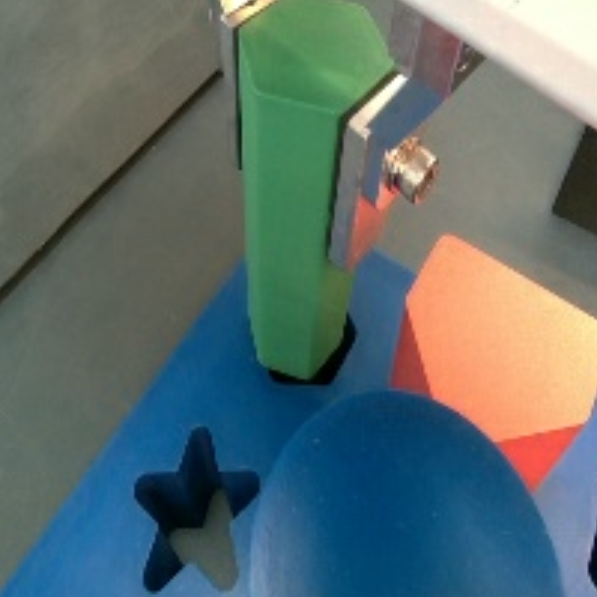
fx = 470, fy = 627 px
> Who's closer to the camera, the surface at (440,79) or the surface at (144,297)?
The surface at (440,79).
> Who's closer to the camera, the surface at (341,186) or the surface at (49,219)?
The surface at (341,186).
> Who's closer to the camera, the surface at (541,297) or the surface at (338,431)?
The surface at (338,431).
